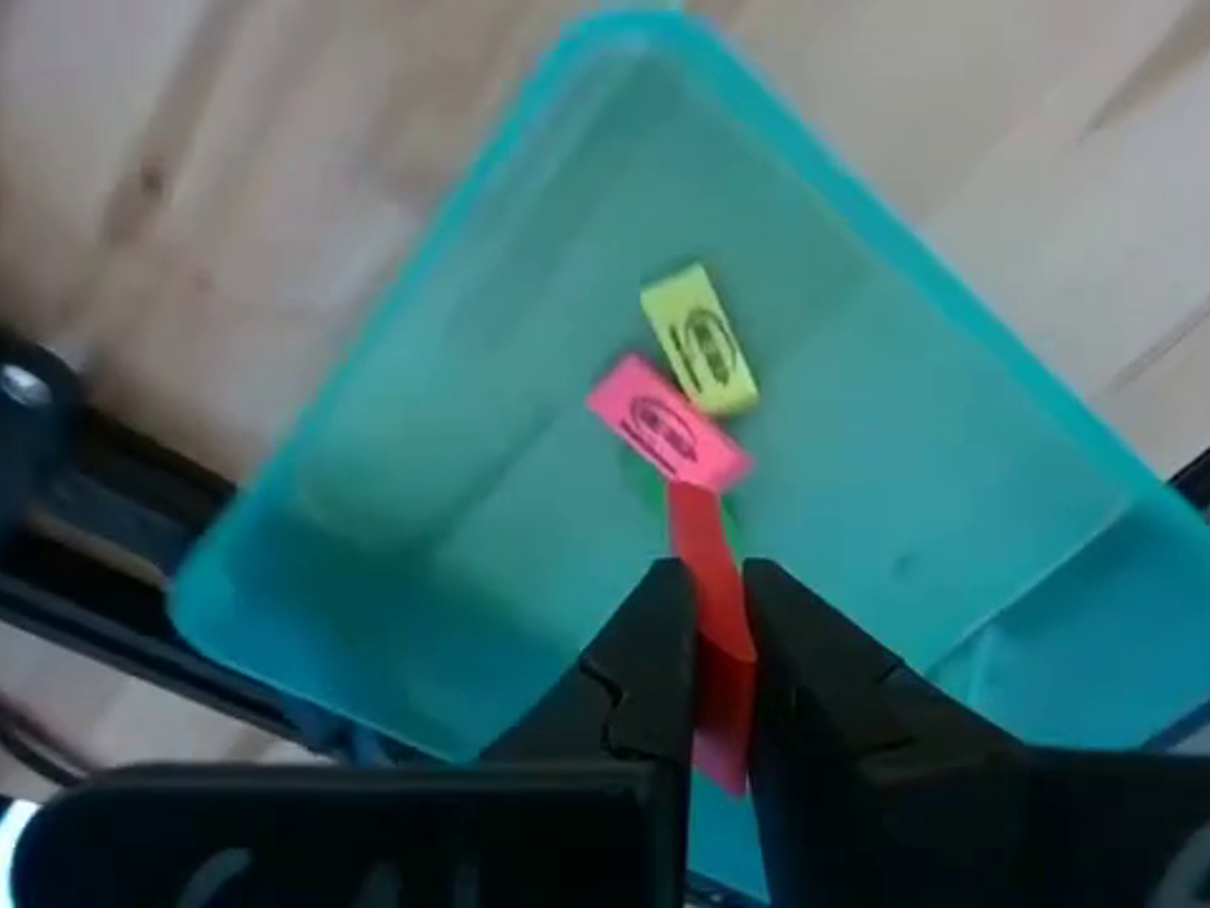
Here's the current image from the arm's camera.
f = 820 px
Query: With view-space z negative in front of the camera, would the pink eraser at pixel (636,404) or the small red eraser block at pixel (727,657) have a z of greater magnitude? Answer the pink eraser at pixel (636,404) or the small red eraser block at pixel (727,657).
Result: the pink eraser
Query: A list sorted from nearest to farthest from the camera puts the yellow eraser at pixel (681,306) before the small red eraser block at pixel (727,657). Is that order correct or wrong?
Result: wrong
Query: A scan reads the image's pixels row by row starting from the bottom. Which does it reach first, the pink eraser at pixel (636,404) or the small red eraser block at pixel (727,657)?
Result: the small red eraser block
